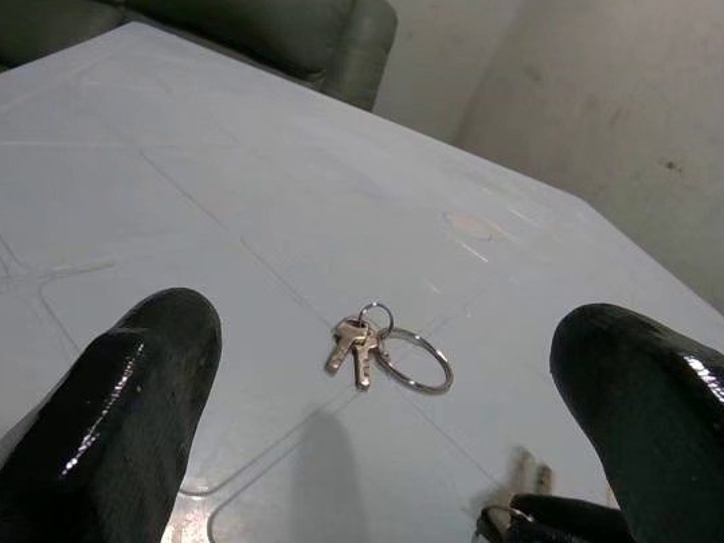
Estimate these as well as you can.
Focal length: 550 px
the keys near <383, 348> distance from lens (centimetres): 26
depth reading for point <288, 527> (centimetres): 16
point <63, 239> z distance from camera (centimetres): 23
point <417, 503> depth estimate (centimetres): 19
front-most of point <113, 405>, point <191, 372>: point <113, 405>
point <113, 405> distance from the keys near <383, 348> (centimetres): 20
